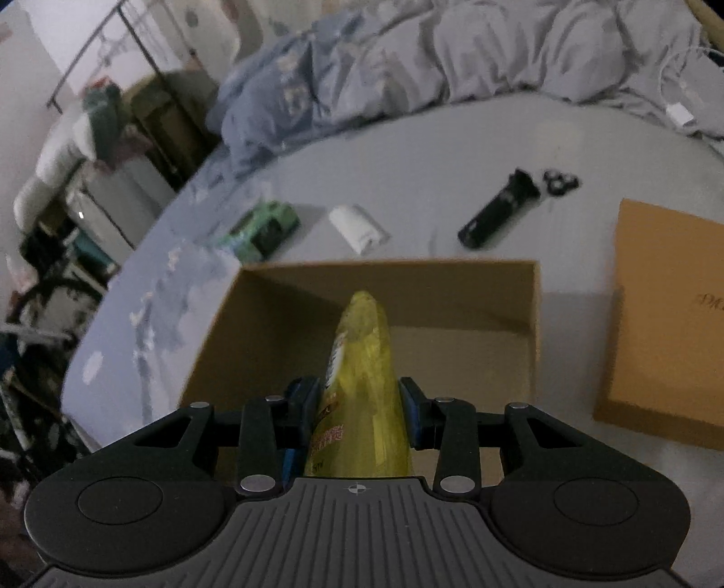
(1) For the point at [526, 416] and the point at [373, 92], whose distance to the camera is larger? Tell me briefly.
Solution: The point at [373, 92] lies farther out.
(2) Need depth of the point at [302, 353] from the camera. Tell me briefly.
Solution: Close to 13.2 inches.
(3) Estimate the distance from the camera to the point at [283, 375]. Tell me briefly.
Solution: 12.9 inches or so.
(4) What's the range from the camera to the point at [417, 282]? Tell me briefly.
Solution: Looks like 10.4 inches.
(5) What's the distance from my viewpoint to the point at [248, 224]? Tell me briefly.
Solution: 17.9 inches or so.
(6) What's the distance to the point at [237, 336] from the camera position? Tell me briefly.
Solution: About 12.8 inches.
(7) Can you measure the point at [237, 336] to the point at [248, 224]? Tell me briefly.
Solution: Close to 7.7 inches.
